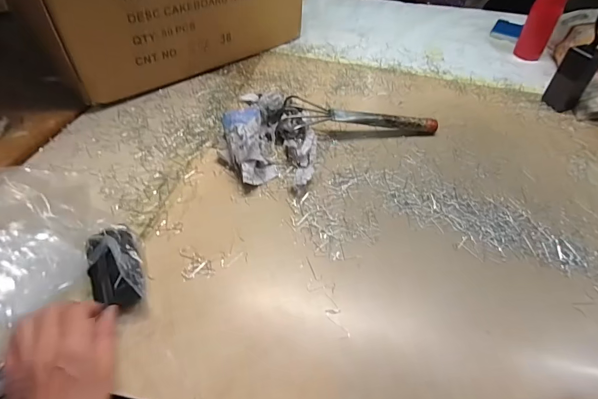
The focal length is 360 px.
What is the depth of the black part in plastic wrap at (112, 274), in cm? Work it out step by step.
Edges: (110, 226), (124, 312)
Actual size ~ 10.4 cm
Size in pixels = sqrt((124 - 110)**2 + (312 - 226)**2) = 87 px
Depth = focal length * actual size / size in pixels = 360 * 10.4 / 87 = 43.0 cm
